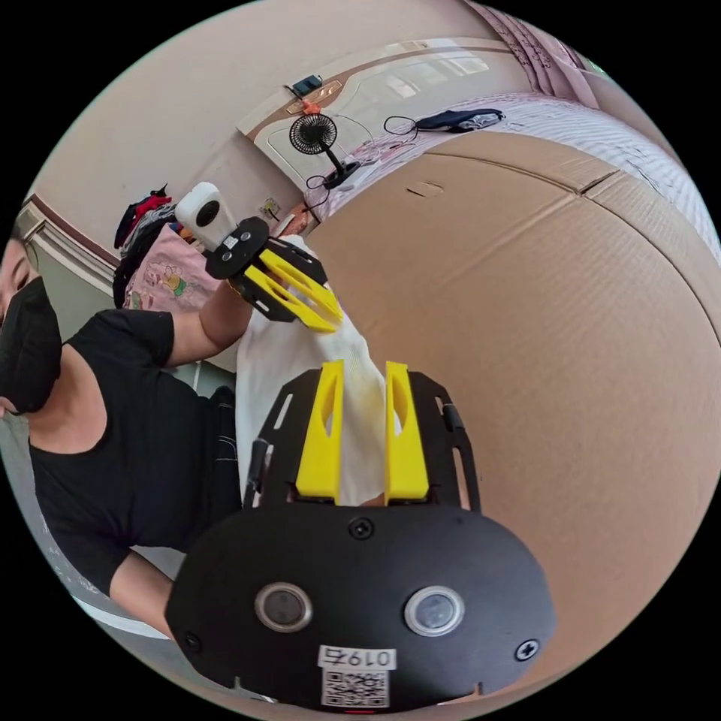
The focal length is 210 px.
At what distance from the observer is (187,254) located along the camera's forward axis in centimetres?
87.9

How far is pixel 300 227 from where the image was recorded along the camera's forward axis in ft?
3.052
